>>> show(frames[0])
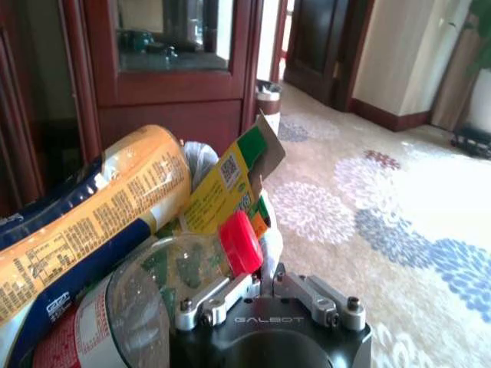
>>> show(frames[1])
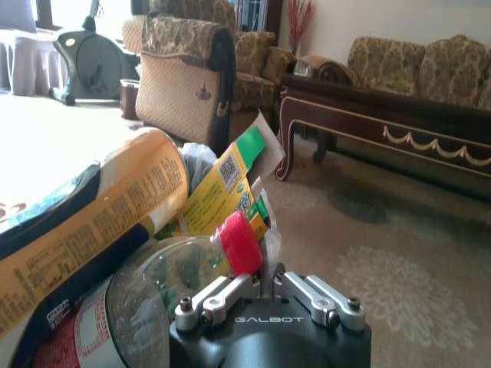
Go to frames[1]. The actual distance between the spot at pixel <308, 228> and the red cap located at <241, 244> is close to one hundred six centimetres.
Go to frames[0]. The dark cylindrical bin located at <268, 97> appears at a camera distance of one hundred eleven centimetres.
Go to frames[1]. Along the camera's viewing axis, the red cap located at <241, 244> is sixteen centimetres out.
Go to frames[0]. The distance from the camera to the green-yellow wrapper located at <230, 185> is twenty-two centimetres.
